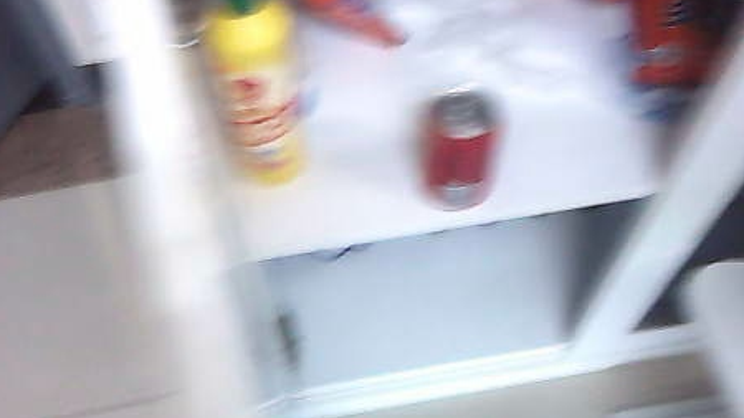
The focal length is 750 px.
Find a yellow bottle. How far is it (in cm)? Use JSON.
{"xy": [248, 33], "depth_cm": 54.6}
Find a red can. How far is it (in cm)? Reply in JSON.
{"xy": [462, 119], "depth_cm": 60.6}
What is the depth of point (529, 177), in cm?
70.4
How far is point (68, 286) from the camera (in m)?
1.229
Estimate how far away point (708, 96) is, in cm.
58.7
